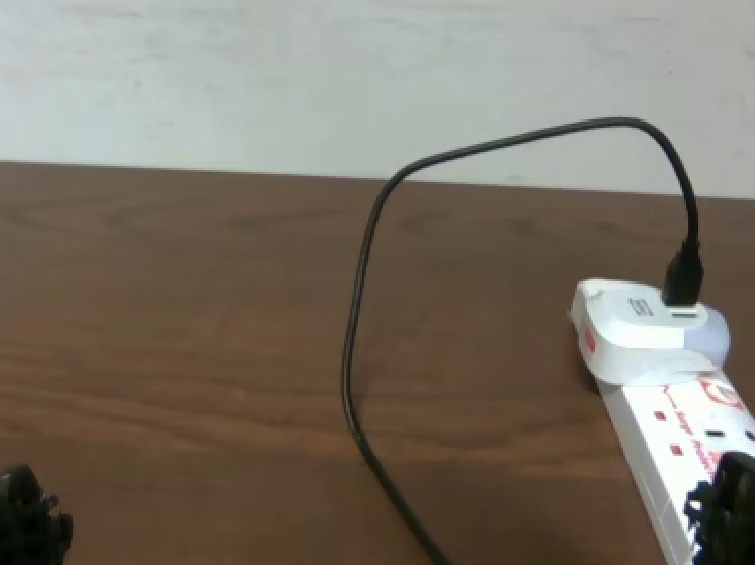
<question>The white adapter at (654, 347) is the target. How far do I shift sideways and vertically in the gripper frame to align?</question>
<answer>Right by 14.3 cm, down by 9.3 cm.</answer>
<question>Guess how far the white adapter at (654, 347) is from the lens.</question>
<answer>Around 32.3 cm.</answer>
